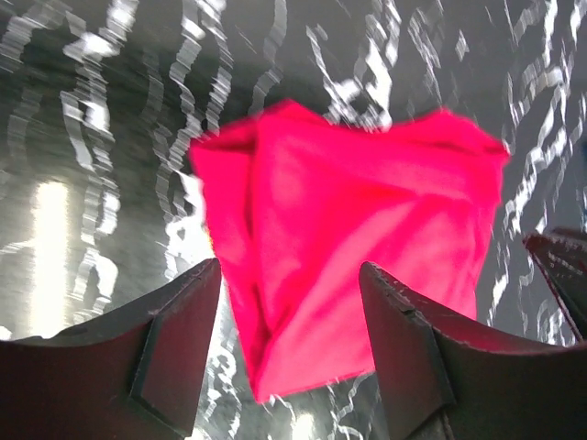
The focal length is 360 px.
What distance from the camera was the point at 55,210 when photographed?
8.46 inches

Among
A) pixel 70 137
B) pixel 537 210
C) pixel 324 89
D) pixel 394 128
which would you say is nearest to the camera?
pixel 70 137

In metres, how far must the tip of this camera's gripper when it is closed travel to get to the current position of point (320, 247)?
0.10

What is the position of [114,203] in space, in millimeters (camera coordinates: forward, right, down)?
(226, -115, -13)

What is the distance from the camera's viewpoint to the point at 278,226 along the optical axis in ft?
0.75

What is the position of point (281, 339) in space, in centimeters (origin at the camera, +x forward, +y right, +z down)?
(24.2, -0.9, 7.9)

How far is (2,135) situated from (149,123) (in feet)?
0.25

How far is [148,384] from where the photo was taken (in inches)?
3.04

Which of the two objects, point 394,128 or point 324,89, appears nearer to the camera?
point 324,89

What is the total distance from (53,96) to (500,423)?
247mm

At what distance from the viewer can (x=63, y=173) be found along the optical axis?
212mm

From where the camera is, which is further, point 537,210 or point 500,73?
point 537,210

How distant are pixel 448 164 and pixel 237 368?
0.748 feet

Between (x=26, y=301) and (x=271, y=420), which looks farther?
(x=271, y=420)

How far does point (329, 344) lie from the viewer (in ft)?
0.86

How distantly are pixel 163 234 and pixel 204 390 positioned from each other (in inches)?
5.13

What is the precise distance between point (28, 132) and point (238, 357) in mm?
207

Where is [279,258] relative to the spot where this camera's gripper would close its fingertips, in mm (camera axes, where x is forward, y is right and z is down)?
(82, -8, 3)

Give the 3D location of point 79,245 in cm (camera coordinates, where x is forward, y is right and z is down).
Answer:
(22.4, -13.6, 1.4)

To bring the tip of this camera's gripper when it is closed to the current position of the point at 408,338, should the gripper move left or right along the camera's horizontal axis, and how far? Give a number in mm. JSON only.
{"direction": "right", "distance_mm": 31}

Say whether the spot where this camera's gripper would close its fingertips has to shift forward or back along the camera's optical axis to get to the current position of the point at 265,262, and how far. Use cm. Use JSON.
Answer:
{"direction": "forward", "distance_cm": 7.9}

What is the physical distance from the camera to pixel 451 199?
10.76 inches

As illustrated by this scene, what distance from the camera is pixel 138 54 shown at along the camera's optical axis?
212mm

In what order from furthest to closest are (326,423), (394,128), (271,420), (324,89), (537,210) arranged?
(537,210) > (326,423) > (271,420) > (394,128) > (324,89)

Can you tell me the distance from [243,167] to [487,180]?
0.21 m

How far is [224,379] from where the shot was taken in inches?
11.09

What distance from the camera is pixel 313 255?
0.791 ft
